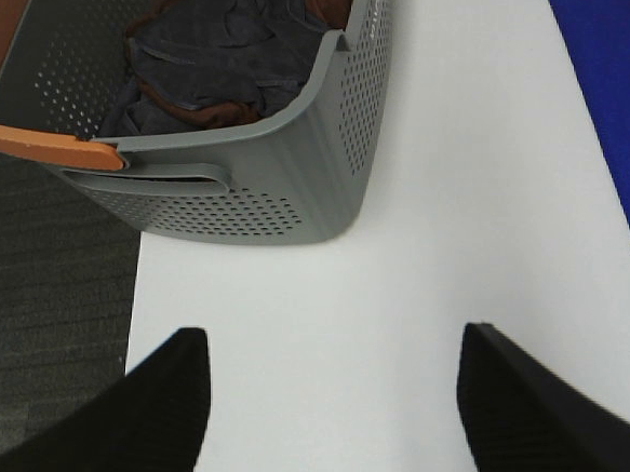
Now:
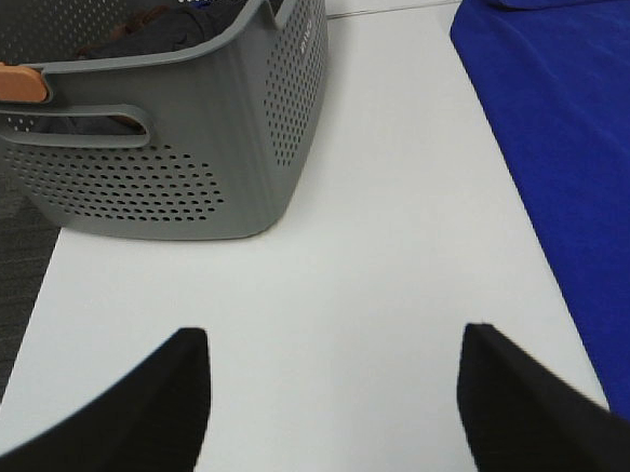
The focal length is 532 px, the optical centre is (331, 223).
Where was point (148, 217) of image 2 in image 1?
[228, 233]
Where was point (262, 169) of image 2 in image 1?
[338, 189]
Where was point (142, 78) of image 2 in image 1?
[218, 147]
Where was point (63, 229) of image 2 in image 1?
[143, 233]
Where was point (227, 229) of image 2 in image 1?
[305, 238]
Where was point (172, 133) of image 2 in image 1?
[249, 179]
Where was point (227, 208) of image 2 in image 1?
[304, 226]
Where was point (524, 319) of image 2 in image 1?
[617, 338]
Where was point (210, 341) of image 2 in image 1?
[300, 356]
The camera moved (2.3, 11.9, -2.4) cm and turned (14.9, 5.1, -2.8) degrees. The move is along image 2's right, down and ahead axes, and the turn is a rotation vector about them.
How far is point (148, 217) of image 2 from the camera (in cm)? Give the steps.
Same point in image 1: (228, 233)
Lens distortion: small
With the camera's turn undone = (228, 233) rotated by (-14.9, -5.1, 2.8) degrees = (169, 370)
Parallax in y = 370 - 217 = 153 px
Pixels from centre = 370 - 223 = 147 px
Depth = (focal length · move down - pixels from centre · move ahead) / parallax = (532 · 11.9 - 147 · (-2.4)) / 153 = (6330.8 - (-352.8)) / 153 = 6683.6 / 153 = 43.7 cm
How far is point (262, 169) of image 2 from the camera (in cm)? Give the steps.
Same point in image 1: (338, 189)
Lens distortion: small
With the camera's turn undone = (338, 189) rotated by (-14.9, -5.1, 2.8) degrees = (288, 328)
Parallax in y = 328 - 169 = 159 px
Pixels from centre = 328 - 223 = 105 px
Depth = (focal length · move down - pixels from centre · move ahead) / parallax = (532 · 11.9 - 105 · (-2.4)) / 159 = (6330.8 - (-252)) / 159 = 6582.8 / 159 = 41.4 cm
